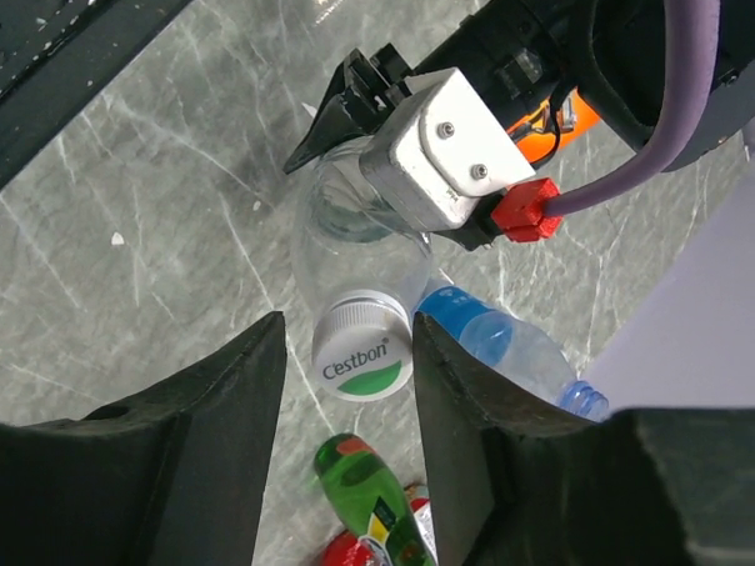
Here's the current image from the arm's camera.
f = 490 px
**Question:** If the blue-labelled bottle near (509, 344) is towed to the right on screen, is it being pulled toward the white bottle cap near (361, 335)?
[A] yes
[B] no
**Answer:** B

**Question:** Asked to hand over the left-hand one of the two as seen in the picture, which would you give, the green bottle near (364, 491) or the blue-labelled bottle near (509, 344)?
[A] the green bottle
[B] the blue-labelled bottle
**Answer:** A

**Question:** Would the blue-labelled bottle near (509, 344) take up less of the picture if it were relocated to the white bottle cap near (361, 335)'s position?
[A] yes
[B] no
**Answer:** B

**Question:** Suppose a leash fixed at the camera lets a toy go as far as the blue-labelled bottle near (509, 344) at most. Could the toy get to the white bottle cap near (361, 335)?
[A] yes
[B] no
**Answer:** A

